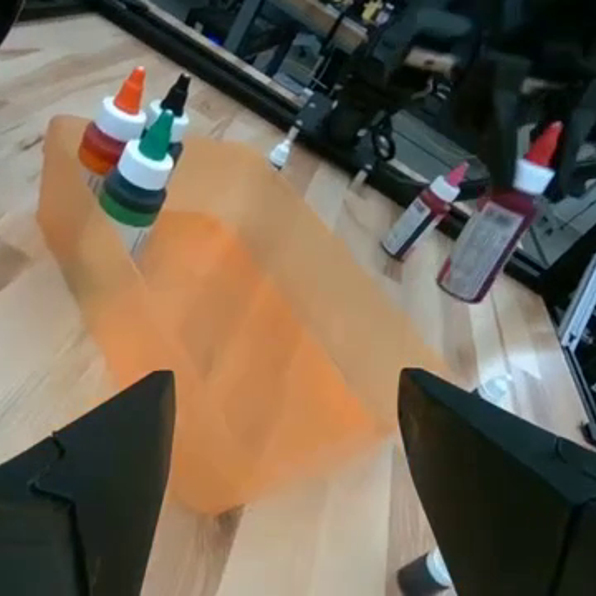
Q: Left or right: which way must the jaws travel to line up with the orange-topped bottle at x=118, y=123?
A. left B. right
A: A. left
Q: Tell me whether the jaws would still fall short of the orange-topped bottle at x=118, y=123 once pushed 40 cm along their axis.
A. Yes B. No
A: B. No
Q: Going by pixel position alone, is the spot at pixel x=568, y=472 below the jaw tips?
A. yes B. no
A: A. yes
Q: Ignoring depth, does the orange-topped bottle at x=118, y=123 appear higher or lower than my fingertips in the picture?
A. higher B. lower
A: A. higher
